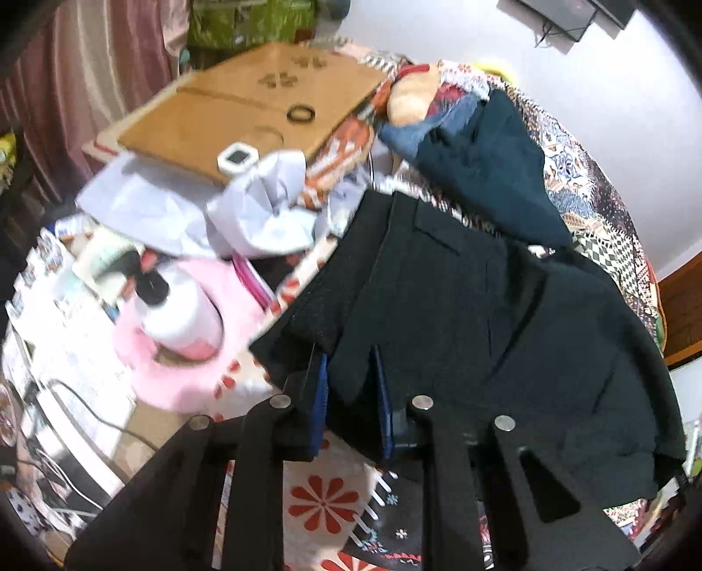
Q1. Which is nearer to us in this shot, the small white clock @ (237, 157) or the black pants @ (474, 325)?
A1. black pants

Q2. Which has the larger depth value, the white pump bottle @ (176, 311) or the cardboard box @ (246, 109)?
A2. cardboard box

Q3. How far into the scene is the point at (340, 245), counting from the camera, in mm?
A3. 193

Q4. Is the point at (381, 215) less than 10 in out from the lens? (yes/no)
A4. yes

